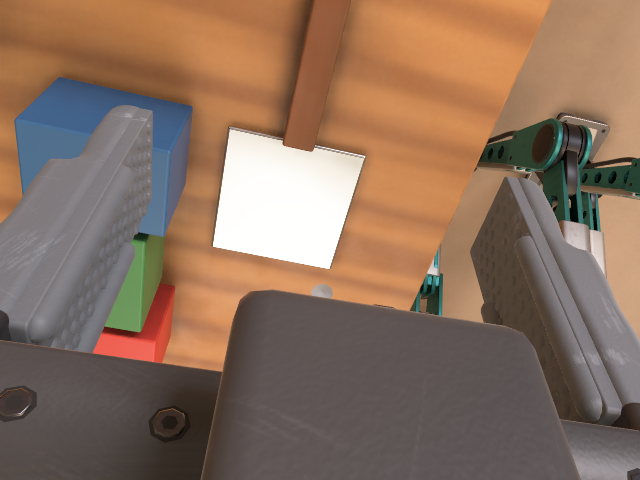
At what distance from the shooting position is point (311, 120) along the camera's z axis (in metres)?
0.372

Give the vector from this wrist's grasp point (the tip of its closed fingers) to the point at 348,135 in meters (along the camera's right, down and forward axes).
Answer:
(0.019, -0.058, 0.238)

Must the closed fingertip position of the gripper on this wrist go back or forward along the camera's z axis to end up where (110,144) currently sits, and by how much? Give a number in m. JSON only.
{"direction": "back", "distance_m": 0.030}

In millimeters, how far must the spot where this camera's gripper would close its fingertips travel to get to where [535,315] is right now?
65

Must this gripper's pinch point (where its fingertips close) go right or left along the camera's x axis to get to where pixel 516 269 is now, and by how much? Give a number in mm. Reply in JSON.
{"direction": "right", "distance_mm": 46}

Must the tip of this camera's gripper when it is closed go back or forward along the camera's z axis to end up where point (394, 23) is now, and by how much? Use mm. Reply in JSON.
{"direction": "forward", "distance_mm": 190}

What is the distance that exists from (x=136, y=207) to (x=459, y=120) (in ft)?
0.960

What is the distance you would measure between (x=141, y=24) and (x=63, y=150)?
0.306 ft

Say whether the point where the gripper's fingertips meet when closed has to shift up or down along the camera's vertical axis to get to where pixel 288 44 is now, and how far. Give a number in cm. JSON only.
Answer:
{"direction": "up", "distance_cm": 10.9}

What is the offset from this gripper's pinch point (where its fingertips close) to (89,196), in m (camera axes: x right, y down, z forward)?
(-0.047, 0.006, -0.045)

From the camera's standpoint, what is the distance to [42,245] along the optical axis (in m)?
0.098

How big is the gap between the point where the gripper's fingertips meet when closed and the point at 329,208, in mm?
271

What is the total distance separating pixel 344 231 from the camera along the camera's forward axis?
446mm

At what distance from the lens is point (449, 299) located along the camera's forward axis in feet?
5.034

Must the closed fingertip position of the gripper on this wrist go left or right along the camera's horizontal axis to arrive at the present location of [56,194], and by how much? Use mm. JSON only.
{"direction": "left", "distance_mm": 53}

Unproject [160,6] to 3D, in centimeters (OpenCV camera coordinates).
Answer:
(-9.8, -14.3, 34.5)

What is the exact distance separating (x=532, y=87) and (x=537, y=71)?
0.034m

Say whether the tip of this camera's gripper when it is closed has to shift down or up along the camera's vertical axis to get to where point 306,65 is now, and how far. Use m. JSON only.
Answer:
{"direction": "up", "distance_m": 0.093}

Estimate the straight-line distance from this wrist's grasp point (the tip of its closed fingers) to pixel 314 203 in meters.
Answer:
0.269

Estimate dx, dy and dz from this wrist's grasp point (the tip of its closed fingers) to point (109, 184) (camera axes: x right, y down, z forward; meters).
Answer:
(-0.045, 0.004, -0.041)
